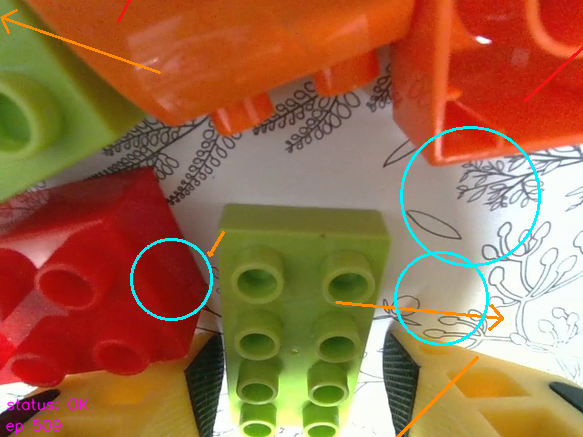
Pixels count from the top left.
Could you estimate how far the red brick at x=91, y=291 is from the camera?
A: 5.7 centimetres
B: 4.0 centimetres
A: 5.7 centimetres
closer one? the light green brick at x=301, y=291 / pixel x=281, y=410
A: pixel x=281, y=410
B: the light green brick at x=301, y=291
B: the light green brick at x=301, y=291
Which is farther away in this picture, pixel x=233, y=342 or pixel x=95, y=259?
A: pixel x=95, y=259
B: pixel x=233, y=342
B: pixel x=233, y=342
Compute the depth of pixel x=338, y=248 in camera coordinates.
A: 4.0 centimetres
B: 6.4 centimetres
B: 6.4 centimetres
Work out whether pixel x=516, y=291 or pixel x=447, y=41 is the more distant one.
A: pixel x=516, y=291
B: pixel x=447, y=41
A: pixel x=516, y=291
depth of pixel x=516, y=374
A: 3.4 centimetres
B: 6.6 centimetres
B: 6.6 centimetres
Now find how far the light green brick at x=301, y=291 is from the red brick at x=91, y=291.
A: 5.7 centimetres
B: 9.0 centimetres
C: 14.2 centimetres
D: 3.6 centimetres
D: 3.6 centimetres
